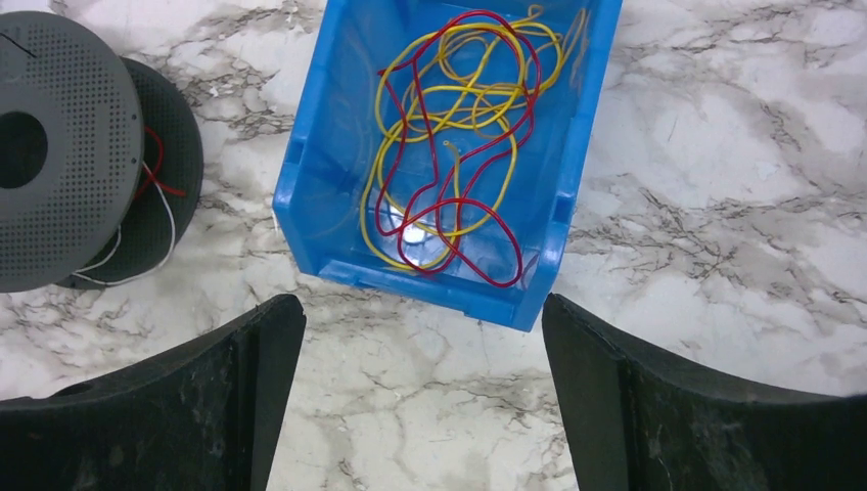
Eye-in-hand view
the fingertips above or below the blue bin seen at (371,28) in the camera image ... below
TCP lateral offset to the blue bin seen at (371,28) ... 1.4 inches to the left
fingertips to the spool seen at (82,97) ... 12.1 inches
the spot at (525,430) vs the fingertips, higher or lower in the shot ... lower
